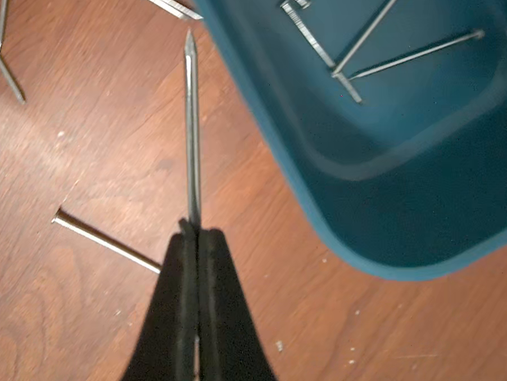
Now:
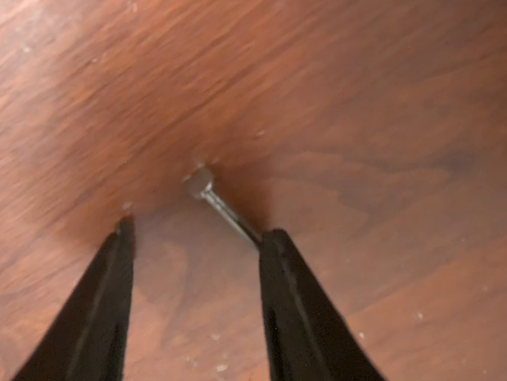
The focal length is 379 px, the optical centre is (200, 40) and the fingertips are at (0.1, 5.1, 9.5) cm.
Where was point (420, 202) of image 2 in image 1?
[161, 188]
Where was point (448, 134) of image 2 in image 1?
[154, 154]
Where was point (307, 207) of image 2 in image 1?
[112, 208]
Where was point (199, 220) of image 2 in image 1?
[64, 231]
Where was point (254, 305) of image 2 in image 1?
[115, 268]
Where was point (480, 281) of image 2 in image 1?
[223, 219]
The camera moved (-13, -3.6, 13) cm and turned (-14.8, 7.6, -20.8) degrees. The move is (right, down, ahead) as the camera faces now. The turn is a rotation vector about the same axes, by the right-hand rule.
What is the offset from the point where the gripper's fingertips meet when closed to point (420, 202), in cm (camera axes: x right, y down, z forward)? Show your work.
Same point in image 1: (161, 188)
Lens distortion: small
Without the rotation = (161, 188) rotated by (14.8, -7.6, 20.8) degrees = (82, 57)
Parallax in x = 82 - 420 = -338 px
Pixels from centre = 82 - 200 = -118 px
Depth = (focal length * move right - pixels from centre * move ahead) / parallax = (379 * (-13) - (-118) * 13) / (-338) = (-4927 - (-1534)) / (-338) = -3393 / (-338) = 10.0 cm
Right of the camera: about 5.8 cm
Down from the camera: about 4.0 cm
Offset = (right, down, depth) - fingertips = (5.8, 4.0, 10.0) - (0.1, 5.1, 9.5) = (5.7, -1.1, 0.5) cm
Between the fingers? no
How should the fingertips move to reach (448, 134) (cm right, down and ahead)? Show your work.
Same point in image 1: (154, 154)
Lens distortion: small
Without the rotation = (154, 154) rotated by (14.8, -7.6, 20.8) degrees = (85, 24)
Parallax in x = 85 - 448 = -363 px
Pixels from centre = 85 - 200 = -115 px
Depth = (focal length * move right - pixels from centre * move ahead) / parallax = (379 * (-13) - (-115) * 13) / (-363) = (-4927 - (-1495)) / (-363) = -3432 / (-363) = 9.5 cm
Right of the camera = (x - centre x) * depth / focal length = (448 - 200) * 9.5 / 379 = 6.2 cm
Down from the camera = (y - centre y) * depth / focal length = (134 - 40) * 9.5 / 379 = 2.4 cm
Offset = (right, down, depth) - fingertips = (6.2, 2.4, 9.5) - (0.1, 5.1, 9.5) = (6.1, -2.7, 0.0) cm
Between the fingers? no
